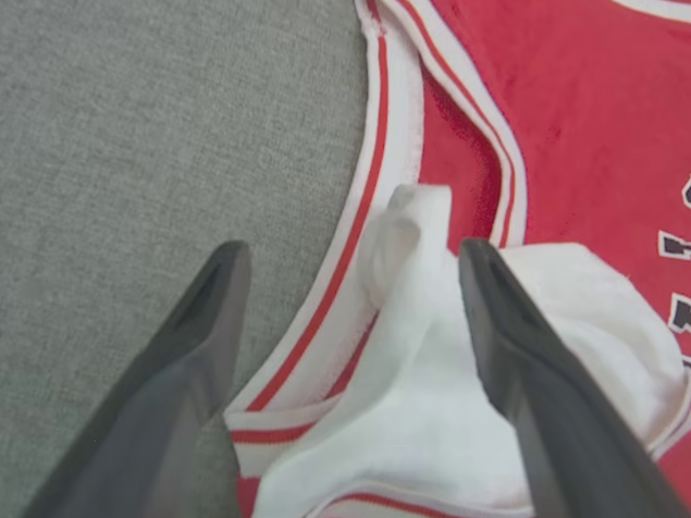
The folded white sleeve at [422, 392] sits 13 cm from the camera.
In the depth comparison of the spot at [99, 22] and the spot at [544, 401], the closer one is the spot at [544, 401].
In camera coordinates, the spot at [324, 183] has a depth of 17 cm.
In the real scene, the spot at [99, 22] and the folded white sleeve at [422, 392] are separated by 14 cm, point to point.
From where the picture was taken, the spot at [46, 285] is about 14 cm away.
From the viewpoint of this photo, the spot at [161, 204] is 15 cm away.
